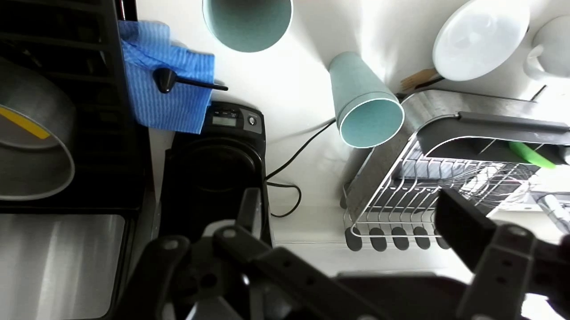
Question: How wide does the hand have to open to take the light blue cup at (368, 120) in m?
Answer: 0.078 m

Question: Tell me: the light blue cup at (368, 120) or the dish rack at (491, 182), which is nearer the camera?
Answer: the light blue cup

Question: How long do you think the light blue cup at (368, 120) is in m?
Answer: 0.138 m

